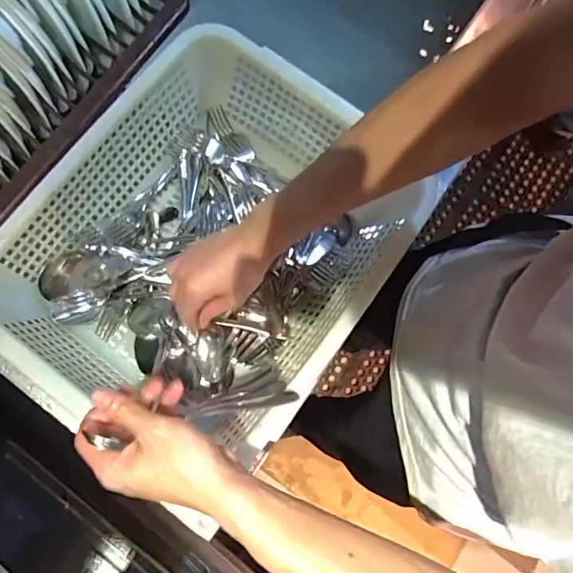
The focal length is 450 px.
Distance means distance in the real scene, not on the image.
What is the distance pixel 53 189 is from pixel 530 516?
49.3 cm

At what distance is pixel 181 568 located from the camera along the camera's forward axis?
2.019 feet

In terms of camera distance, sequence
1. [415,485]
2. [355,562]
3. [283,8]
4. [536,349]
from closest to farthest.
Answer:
[355,562] < [536,349] < [415,485] < [283,8]

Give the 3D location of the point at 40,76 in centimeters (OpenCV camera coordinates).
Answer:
(-26.3, -22.5, 44.2)

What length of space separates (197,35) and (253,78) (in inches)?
3.24

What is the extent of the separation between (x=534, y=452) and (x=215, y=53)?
1.601 feet

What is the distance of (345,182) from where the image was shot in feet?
1.294

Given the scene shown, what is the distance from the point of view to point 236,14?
845mm

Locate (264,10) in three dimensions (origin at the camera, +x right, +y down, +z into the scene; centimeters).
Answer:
(-4.6, -52.7, 84.8)

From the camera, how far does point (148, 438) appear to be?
0.323 meters

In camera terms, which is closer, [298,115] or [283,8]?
[298,115]

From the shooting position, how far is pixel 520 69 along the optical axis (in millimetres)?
307

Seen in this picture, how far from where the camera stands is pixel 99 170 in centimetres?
50.5

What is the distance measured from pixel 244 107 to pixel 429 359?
0.379m

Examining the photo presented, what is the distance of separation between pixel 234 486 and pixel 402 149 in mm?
280

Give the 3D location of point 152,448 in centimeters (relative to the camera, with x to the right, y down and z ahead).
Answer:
(-9.9, 11.8, 32.0)

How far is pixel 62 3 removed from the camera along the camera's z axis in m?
0.445

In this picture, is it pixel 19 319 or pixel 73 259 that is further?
pixel 73 259

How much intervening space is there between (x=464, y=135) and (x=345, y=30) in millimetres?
659

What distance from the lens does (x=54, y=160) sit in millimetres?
444

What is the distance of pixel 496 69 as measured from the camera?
30.9cm

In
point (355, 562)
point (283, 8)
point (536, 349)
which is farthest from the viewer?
point (283, 8)

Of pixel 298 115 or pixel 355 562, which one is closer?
pixel 355 562
